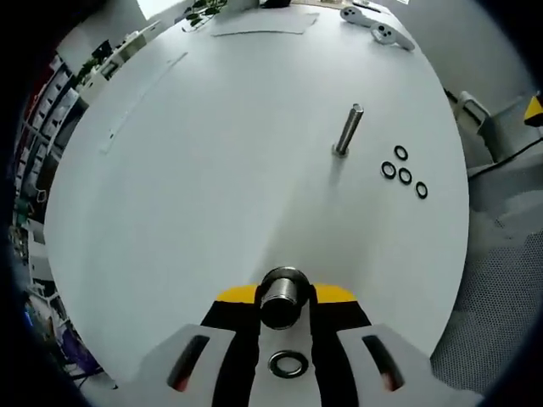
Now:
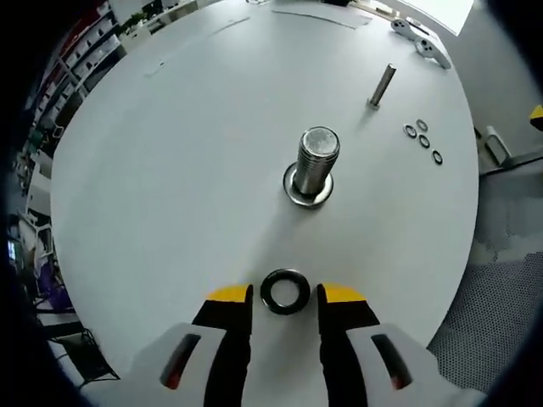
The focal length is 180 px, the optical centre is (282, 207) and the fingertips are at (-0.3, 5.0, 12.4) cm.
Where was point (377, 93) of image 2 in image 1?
[343, 141]
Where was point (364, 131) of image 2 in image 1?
[338, 187]
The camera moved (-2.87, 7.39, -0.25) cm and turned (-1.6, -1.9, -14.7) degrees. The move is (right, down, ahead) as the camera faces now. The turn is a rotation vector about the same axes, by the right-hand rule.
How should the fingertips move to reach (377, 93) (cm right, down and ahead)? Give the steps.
In image 1: (343, 141)
Lens distortion: too large to triangulate
Depth by eye ≈ 14.2 cm
Right of the camera ≈ 9.9 cm
Down from the camera ≈ -11.9 cm
From the fingertips = (right, down, depth) - fingertips = (9.9, -11.9, 14.2) - (-0.3, 5.0, 12.4) = (10.2, -16.9, 1.8) cm
Would closing now pinch that exact spot? no
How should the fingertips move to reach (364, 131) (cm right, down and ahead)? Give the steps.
In image 1: (338, 187)
Lens distortion: too large to triangulate
Depth by eye ≈ 15.4 cm
Right of the camera ≈ 8.1 cm
Down from the camera ≈ -7.4 cm
From the fingertips = (right, down, depth) - fingertips = (8.1, -7.4, 15.4) - (-0.3, 5.0, 12.4) = (8.4, -12.4, 3.0) cm
Would closing now pinch that exact spot? no
